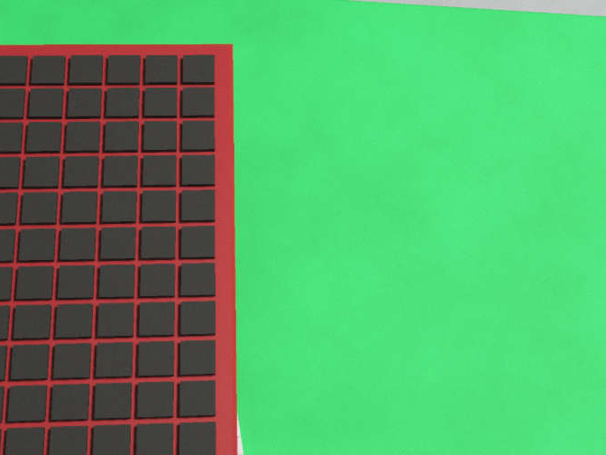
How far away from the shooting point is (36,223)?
1.668 feet

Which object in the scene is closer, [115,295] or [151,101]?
[115,295]

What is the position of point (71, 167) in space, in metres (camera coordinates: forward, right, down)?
(0.519, -0.113, -0.029)

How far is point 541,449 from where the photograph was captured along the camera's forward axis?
1.620 ft

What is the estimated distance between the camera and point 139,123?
0.533 m

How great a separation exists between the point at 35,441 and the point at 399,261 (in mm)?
192

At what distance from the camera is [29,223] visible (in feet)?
1.667

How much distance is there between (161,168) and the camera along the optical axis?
0.521 metres

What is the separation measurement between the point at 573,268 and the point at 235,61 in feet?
0.680

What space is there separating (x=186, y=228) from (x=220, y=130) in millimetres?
57

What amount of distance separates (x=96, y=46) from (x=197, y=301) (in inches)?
5.90

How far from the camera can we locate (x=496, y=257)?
0.529 metres

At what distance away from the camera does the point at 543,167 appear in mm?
548

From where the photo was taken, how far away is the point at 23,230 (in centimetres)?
50.6

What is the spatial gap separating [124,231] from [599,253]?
23.8 cm

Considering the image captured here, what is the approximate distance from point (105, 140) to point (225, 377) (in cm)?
13.4

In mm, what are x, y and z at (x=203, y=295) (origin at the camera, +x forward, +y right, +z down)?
(499, -47, 32)

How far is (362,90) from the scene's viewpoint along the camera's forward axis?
1.840 ft

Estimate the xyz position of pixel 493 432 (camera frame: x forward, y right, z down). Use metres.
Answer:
(0.496, 0.090, 0.097)
